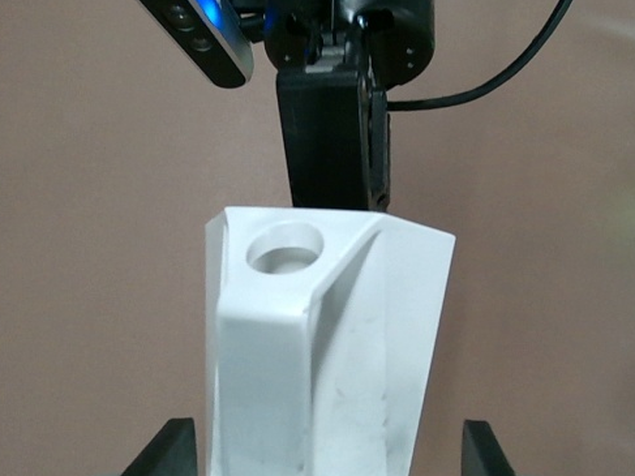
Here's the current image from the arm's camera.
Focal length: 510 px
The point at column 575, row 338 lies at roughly 56.0 cm from the camera.
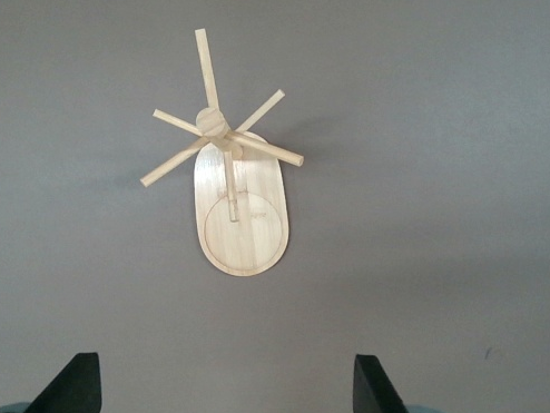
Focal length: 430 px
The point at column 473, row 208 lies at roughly 67.0 cm from the camera.
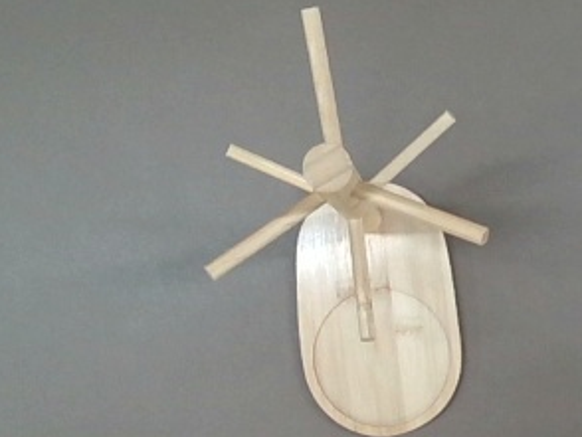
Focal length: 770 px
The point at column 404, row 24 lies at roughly 68.6 cm from the camera.
